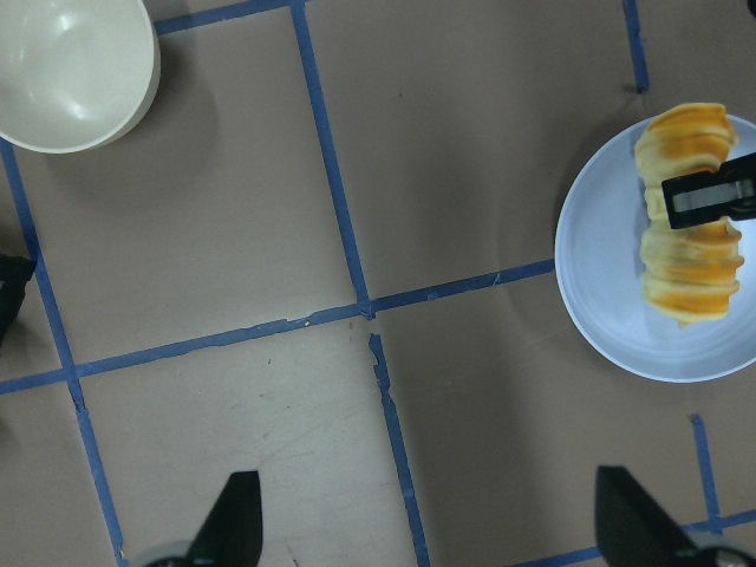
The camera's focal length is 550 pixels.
the plate located at <603, 225> lateral offset (inches): 6 right
gripper advance to level with the plate located at <603, 225> (inches): 11
